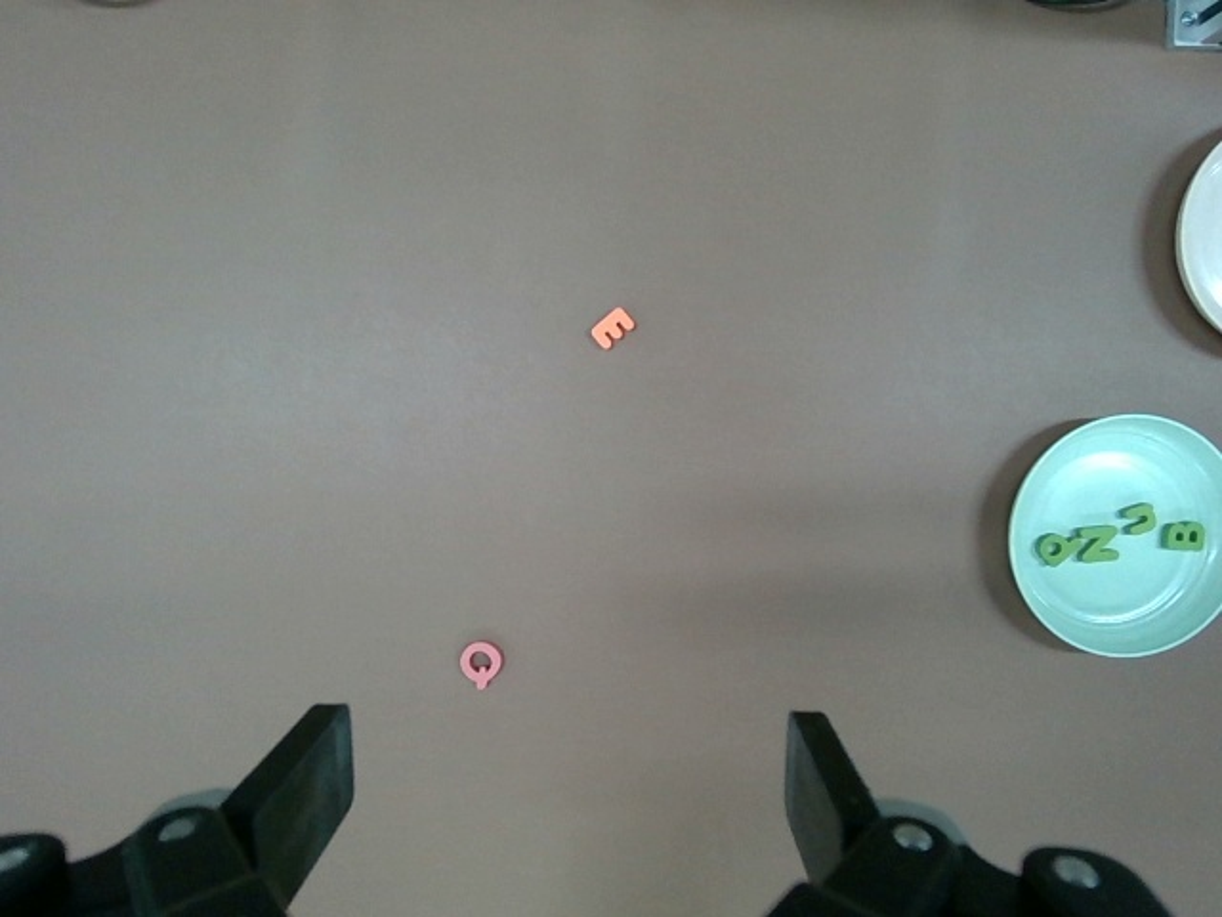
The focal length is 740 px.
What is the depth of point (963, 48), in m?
0.597
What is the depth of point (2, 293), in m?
0.583
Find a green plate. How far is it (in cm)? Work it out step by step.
Position in the image: (1117, 507)
Edge pixels: (1116, 417), (1116, 656)
Size in pixels = 656 - 417 = 239 px
Physical size ≈ 19.6 cm
Distance = focal length * physical size / size in pixels = 740 * 19.6 / 239 = 60.7 cm
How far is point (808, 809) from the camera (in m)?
0.134
